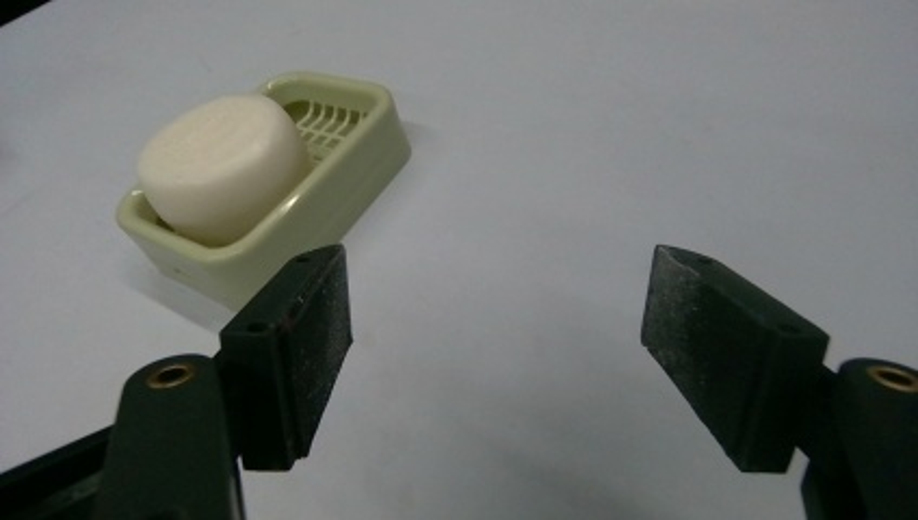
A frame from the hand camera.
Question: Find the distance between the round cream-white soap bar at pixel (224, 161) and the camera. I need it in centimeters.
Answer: The round cream-white soap bar at pixel (224, 161) sits about 18.1 cm away.

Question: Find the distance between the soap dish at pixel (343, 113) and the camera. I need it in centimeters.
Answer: The soap dish at pixel (343, 113) sits about 25.0 cm away.

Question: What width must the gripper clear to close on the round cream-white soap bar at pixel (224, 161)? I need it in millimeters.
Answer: 64 mm wide.

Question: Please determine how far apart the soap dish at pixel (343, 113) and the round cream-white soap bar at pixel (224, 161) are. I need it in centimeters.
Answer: They're about 8.5 cm apart.

